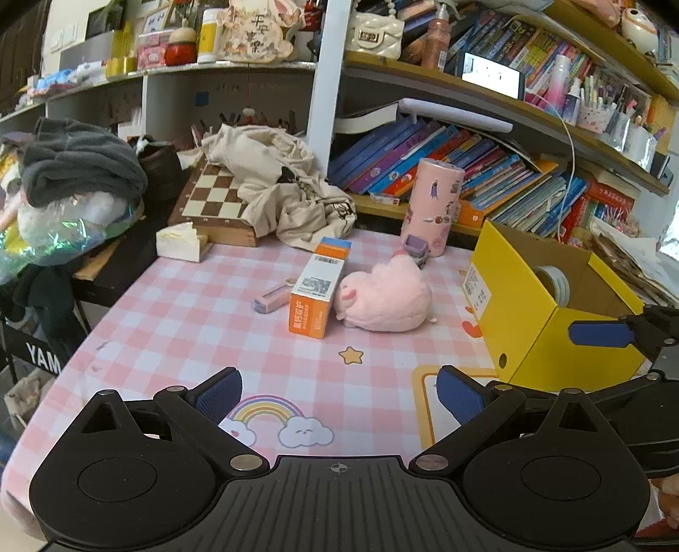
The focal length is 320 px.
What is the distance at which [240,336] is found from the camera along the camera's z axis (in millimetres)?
323

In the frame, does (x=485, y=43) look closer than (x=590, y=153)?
Yes

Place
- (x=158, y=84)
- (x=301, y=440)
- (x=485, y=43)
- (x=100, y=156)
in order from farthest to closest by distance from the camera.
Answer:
(x=158, y=84), (x=485, y=43), (x=100, y=156), (x=301, y=440)

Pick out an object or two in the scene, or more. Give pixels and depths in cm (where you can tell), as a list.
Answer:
- yellow cardboard box (526, 323): 28.6 cm
- beige cloth bag (280, 187): 46.1 cm
- chessboard (217, 200): 46.4 cm
- pink plush toy (384, 297): 32.7 cm
- small purple toy car (414, 249)
- tissue pack (183, 242): 41.4 cm

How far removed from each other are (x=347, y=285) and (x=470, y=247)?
0.431 m

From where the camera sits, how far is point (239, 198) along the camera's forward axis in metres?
0.469

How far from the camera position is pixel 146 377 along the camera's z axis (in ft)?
0.835

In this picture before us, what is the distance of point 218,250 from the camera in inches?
18.15

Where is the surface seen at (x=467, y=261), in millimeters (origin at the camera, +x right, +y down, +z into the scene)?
(240, -61, 565)

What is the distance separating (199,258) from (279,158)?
19.9 cm

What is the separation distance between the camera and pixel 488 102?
1.694ft

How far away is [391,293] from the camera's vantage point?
32.7cm

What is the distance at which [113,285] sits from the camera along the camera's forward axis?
34.4cm

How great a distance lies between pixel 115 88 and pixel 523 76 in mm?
1130

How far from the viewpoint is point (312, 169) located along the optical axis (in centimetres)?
53.2

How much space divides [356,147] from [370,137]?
36 millimetres

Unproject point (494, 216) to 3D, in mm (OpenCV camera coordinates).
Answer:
(356, -179, 657)

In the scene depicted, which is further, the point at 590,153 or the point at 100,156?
the point at 590,153
